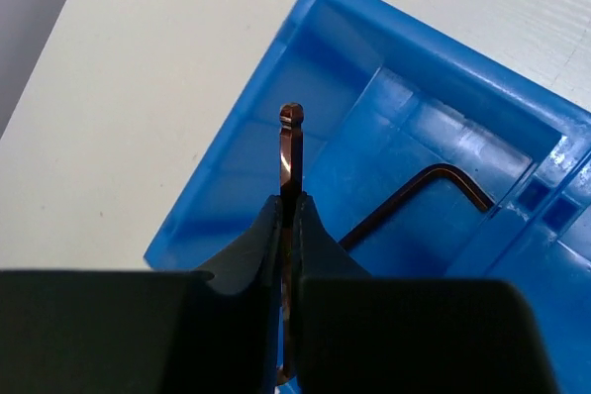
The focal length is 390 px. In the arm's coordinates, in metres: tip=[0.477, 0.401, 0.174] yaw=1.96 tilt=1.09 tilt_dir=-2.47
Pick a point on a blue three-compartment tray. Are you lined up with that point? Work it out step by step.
Blue three-compartment tray: at (398, 99)
Where the gripper would land if lowered straight down: (396, 208)
Error right in the picture ≈ 0.003 m
Error up in the picture ≈ 0.080 m
Picture right, in the arm's axes = (cos(yaw), sin(yaw)) = (cos(1.96), sin(1.96)) = (-0.379, 0.925)
Picture up, in the arm's axes = (-sin(yaw), cos(yaw)) = (-0.925, -0.379)
Move = error right · picture right + error up · picture up = 0.003 · (-0.379, 0.925) + 0.080 · (-0.925, -0.379) = (-0.075, -0.028) m
Goal = tip + move = (0.477, 0.401) + (-0.075, -0.028) = (0.402, 0.373) m
Length of the move = √((-0.075)² + (-0.028)²) = 0.080 m
Lined up (within 0.02 m)? 0.080 ≥ 0.02, so no
